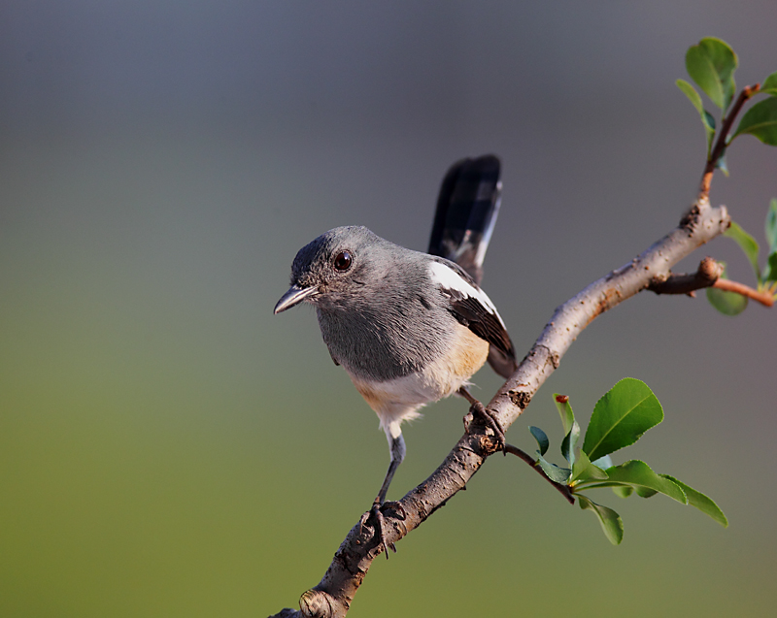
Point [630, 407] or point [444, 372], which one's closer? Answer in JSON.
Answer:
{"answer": "point [630, 407]"}
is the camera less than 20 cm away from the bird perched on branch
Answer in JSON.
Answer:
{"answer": false}
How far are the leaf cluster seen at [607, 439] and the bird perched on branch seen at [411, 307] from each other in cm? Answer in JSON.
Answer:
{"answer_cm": 8.7}
